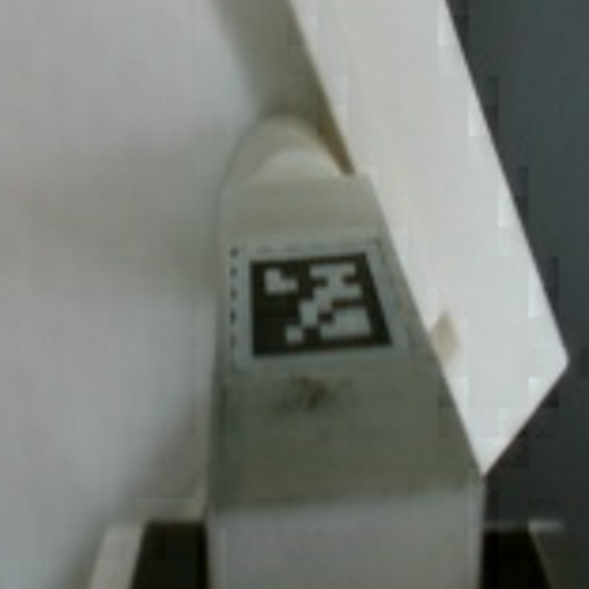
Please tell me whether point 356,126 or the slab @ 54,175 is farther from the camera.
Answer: The slab @ 54,175 is further.
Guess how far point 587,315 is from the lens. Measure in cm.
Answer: Approximately 17.4 cm.
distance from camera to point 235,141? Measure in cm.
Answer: Looks like 15.2 cm.
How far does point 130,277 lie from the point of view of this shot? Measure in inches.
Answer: The camera is 6.2 in from point 130,277.
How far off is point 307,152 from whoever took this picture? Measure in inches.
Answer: 5.4 in, roughly.
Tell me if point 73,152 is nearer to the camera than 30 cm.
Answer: yes
